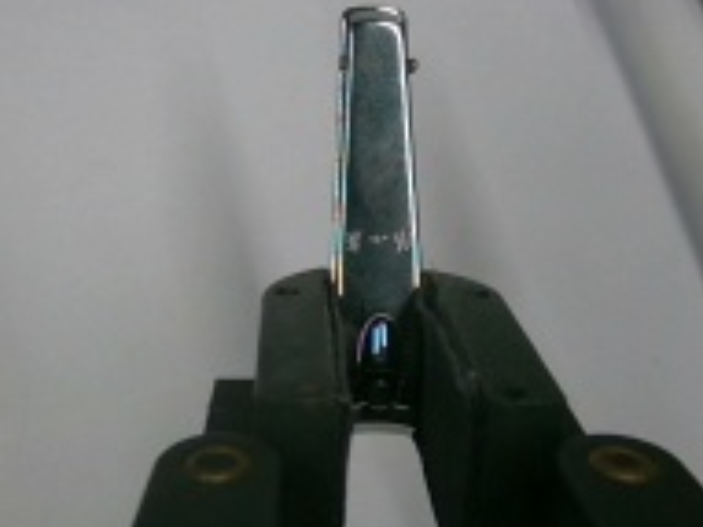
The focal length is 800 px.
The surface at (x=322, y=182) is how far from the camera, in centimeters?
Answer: It's 16.1cm away.
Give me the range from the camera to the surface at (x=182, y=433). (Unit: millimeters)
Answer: Its depth is about 150mm.
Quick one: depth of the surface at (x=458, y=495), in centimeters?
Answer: I'd say 7.7cm.
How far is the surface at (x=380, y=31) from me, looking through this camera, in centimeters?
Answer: About 9.7cm from the camera.
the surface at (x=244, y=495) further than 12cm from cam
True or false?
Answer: False.
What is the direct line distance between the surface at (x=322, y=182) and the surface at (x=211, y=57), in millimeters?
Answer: approx 35mm
